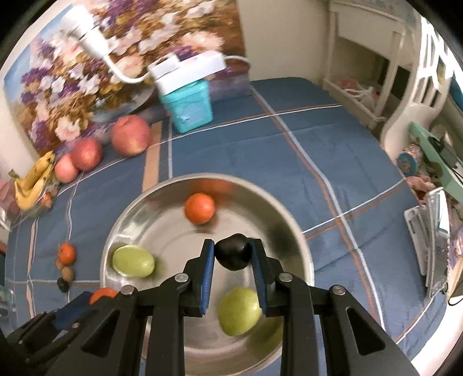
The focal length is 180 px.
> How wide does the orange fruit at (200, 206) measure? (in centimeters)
3.6cm
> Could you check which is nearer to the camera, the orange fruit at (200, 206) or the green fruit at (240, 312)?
the green fruit
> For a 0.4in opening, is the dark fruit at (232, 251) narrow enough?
no
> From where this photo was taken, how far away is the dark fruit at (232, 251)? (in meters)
0.114m
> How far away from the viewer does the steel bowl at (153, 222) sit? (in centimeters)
21.4cm
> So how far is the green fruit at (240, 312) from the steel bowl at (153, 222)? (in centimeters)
15.2cm
